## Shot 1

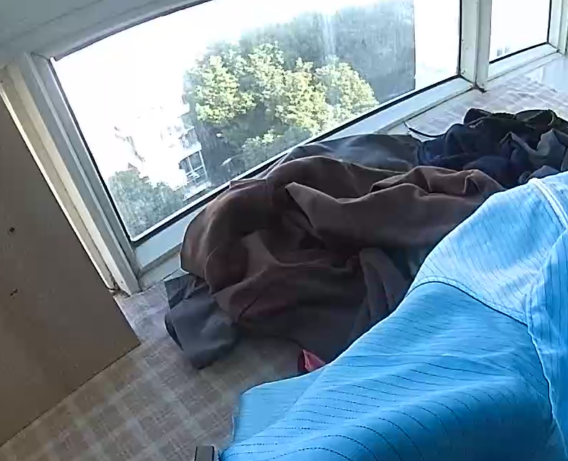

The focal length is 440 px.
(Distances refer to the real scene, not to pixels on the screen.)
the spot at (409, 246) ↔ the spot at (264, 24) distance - 37.3 cm
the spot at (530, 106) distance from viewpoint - 90.5 cm
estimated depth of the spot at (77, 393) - 44.3 cm
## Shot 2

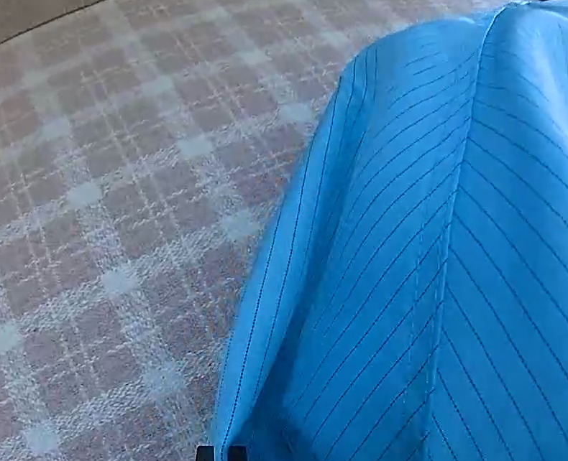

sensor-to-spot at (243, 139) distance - 18.1 cm
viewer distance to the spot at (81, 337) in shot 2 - 13.8 cm
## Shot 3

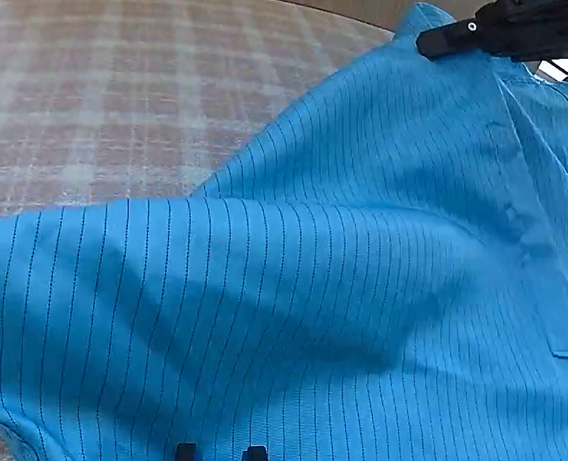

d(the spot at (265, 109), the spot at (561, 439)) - 22.8 cm
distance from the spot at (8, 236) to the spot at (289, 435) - 9.9 cm
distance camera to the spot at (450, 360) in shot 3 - 15.8 cm
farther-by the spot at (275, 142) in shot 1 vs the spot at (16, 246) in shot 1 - 34.5 cm
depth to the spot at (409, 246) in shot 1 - 37.1 cm
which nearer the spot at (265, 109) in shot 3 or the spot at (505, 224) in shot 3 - the spot at (505, 224) in shot 3
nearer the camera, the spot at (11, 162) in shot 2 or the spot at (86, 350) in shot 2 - the spot at (86, 350) in shot 2
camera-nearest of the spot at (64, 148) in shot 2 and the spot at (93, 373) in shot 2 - the spot at (93, 373) in shot 2
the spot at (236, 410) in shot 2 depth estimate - 10.0 cm
